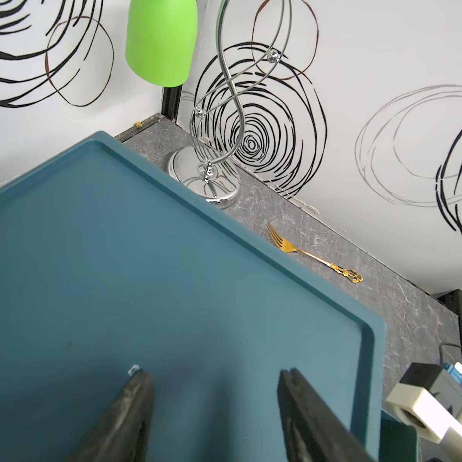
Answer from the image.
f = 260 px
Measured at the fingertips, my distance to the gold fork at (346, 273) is 44.6 cm.
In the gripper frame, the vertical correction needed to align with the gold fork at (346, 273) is 18.5 cm down.
